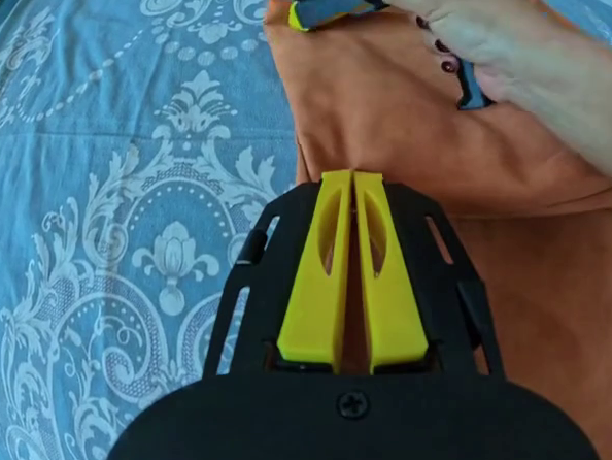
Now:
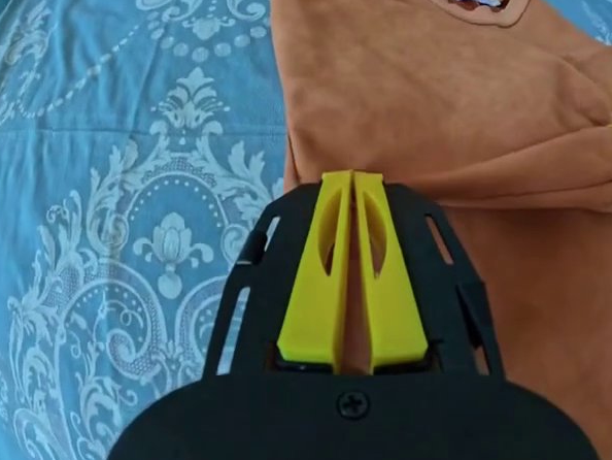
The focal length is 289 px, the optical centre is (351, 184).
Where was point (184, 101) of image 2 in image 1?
[189, 105]
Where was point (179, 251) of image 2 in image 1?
[182, 263]
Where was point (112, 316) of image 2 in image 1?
[109, 332]
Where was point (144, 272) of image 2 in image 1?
[144, 286]
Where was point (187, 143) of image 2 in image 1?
[191, 148]
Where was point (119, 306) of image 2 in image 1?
[116, 322]
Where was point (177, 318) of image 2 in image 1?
[180, 336]
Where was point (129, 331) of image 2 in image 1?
[127, 350]
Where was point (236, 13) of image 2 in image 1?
[243, 18]
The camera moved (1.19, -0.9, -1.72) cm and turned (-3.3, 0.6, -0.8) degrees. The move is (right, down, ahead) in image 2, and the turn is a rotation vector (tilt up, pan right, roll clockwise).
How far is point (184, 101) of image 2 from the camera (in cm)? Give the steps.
In image 1: (189, 105)
Lens distortion: too large to triangulate
Depth ≈ 27.3 cm
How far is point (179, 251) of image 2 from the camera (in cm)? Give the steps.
In image 1: (182, 263)
Lens distortion: too large to triangulate
Depth ≈ 22.0 cm
